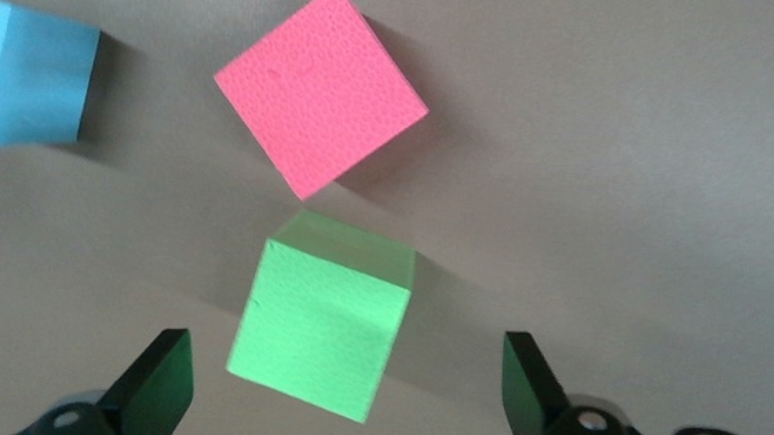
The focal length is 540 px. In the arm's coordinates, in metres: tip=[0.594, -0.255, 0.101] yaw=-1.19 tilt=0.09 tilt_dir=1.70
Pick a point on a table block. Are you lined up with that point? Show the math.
Table block: at (318, 91)
Going straight down, the gripper lands at: (364, 311)
Error right in the picture ~ -0.015 m
Error up in the picture ~ 0.086 m
Picture right, in the arm's axes = (cos(yaw), sin(yaw)) = (cos(-1.19), sin(-1.19)) = (0.372, -0.928)
Picture up, in the arm's axes = (-sin(yaw), cos(yaw)) = (0.928, 0.372)
Move = error right * picture right + error up * picture up = -0.015 * (0.372, -0.928) + 0.086 * (0.928, 0.372) = (0.074, 0.046) m
Goal = tip + move = (0.594, -0.255) + (0.074, 0.046) = (0.668, -0.209) m
Length of the move = sqrt(0.074**2 + 0.046**2) = 0.087 m
Lined up (within 0.02 m)? 0.087 >= 0.02, so no
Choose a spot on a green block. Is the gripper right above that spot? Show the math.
Green block: at (322, 318)
Going straight down, the gripper lands at: (364, 311)
Error right in the picture ~ -0.016 m
Error up in the picture ~ -0.003 m
Picture right, in the arm's axes = (cos(yaw), sin(yaw)) = (cos(-1.19), sin(-1.19)) = (0.372, -0.928)
Picture up, in the arm's axes = (-sin(yaw), cos(yaw)) = (0.928, 0.372)
Move = error right * picture right + error up * picture up = -0.016 * (0.372, -0.928) + (-0.003) * (0.928, 0.372) = (-0.009, 0.014) m
Goal = tip + move = (0.594, -0.255) + (-0.009, 0.014) = (0.585, -0.241) m
Length of the move = sqrt((-0.009)**2 + 0.014**2) = 0.017 m
Lined up (within 0.02 m)? 0.017 < 0.02, so yes
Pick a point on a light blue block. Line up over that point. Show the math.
Light blue block: at (13, 65)
Going straight down, the gripper lands at: (364, 311)
Error right in the picture ~ -0.150 m
Error up in the picture ~ 0.101 m
Picture right, in the arm's axes = (cos(yaw), sin(yaw)) = (cos(-1.19), sin(-1.19)) = (0.372, -0.928)
Picture up, in the arm's axes = (-sin(yaw), cos(yaw)) = (0.928, 0.372)
Move = error right * picture right + error up * picture up = -0.150 * (0.372, -0.928) + 0.101 * (0.928, 0.372) = (0.038, 0.177) m
Goal = tip + move = (0.594, -0.255) + (0.038, 0.177) = (0.632, -0.078) m
Length of the move = sqrt(0.038**2 + 0.177**2) = 0.181 m
Lined up to begin with (within 0.02 m)? 0.181 >= 0.02, so no
